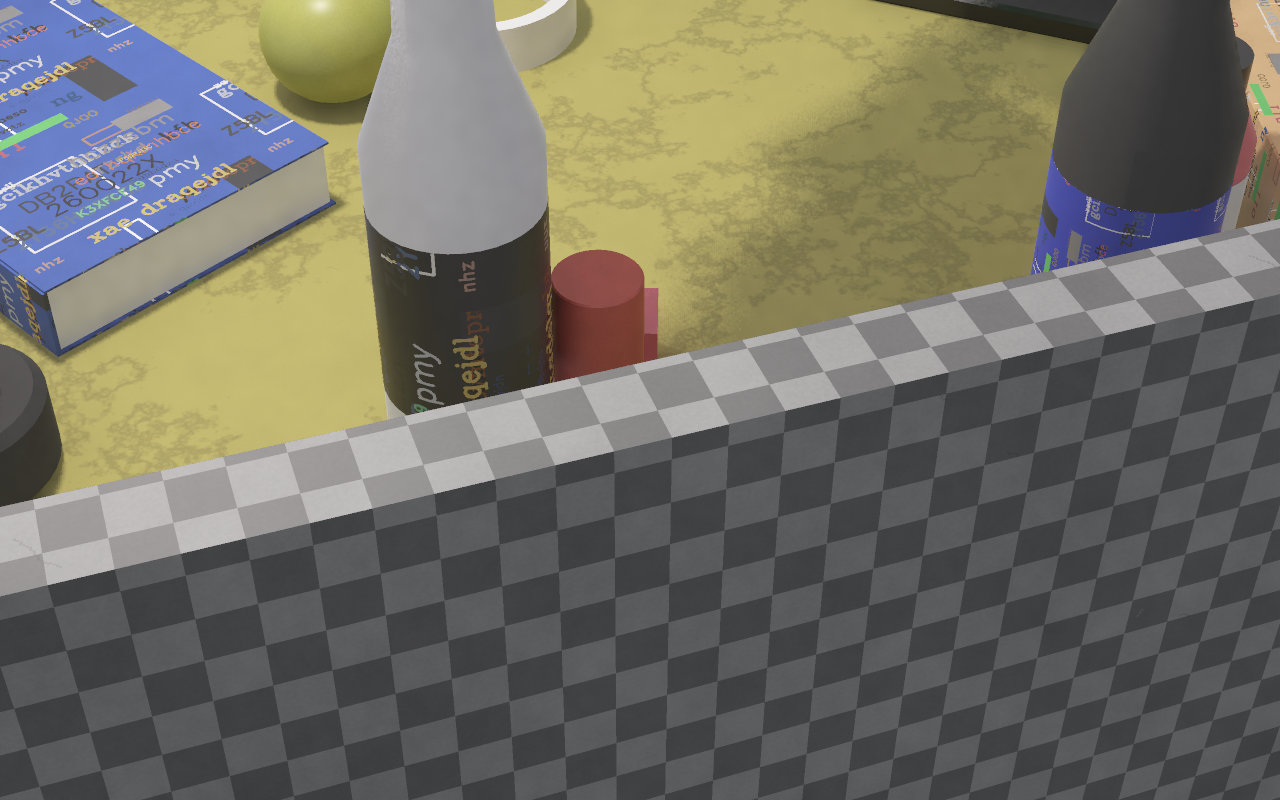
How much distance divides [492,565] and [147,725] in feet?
0.21

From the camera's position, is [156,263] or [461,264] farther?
[156,263]

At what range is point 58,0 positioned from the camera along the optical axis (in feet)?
2.92

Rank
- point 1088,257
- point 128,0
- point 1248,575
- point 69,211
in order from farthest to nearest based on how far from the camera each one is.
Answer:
point 128,0 → point 69,211 → point 1088,257 → point 1248,575

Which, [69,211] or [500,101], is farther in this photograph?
[69,211]

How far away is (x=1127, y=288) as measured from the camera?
1.172 feet

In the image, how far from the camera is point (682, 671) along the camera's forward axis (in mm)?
368

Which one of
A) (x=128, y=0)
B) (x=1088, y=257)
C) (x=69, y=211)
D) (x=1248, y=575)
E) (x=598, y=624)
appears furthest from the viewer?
(x=128, y=0)

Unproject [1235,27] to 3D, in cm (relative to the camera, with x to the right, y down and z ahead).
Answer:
(24.5, -15.4, 80.1)

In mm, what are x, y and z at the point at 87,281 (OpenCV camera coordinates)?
(-212, -46, 747)

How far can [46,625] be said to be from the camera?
30.6 centimetres

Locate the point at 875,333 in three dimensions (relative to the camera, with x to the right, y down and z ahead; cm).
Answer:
(4.2, -1.2, 34.7)

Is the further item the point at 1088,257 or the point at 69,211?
the point at 69,211

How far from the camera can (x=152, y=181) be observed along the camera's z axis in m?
0.78

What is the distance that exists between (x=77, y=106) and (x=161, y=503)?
554mm

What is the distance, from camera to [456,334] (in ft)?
2.08

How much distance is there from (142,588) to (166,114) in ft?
1.80

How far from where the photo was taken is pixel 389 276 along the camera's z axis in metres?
0.63

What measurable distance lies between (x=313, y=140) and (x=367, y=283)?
0.07m

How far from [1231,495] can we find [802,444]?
0.11 m

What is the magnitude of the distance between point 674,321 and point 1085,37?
0.942 feet

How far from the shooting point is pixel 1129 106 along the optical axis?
61.2 centimetres

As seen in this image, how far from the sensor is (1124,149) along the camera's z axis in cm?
61.7
